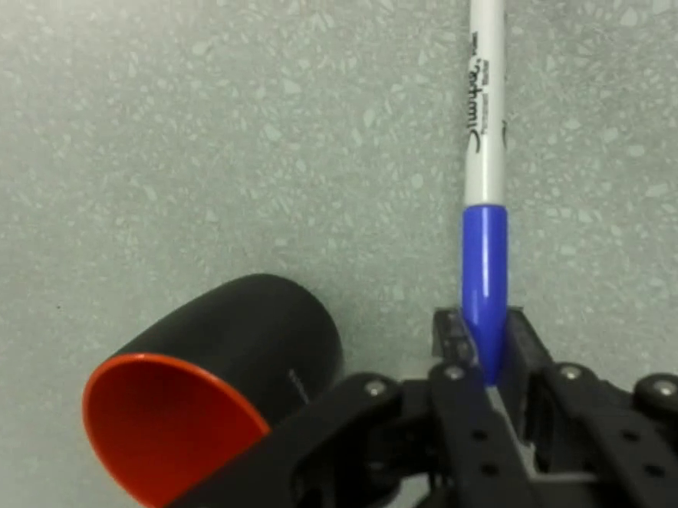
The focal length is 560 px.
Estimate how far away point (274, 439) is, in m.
0.104
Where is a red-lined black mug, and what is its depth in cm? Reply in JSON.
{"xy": [229, 365], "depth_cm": 19.4}
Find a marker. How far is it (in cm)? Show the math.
Pixel: (485, 213)
Opposite edges: (465, 192), (504, 192)
Apparent size = 504 - 465 = 39 px
True size ≈ 1.2 cm
Depth = focal length · true size / apparent size = 560 · 1.2 / 39 = 17.2 cm
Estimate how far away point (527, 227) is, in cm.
22.4
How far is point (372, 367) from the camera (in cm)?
28.0
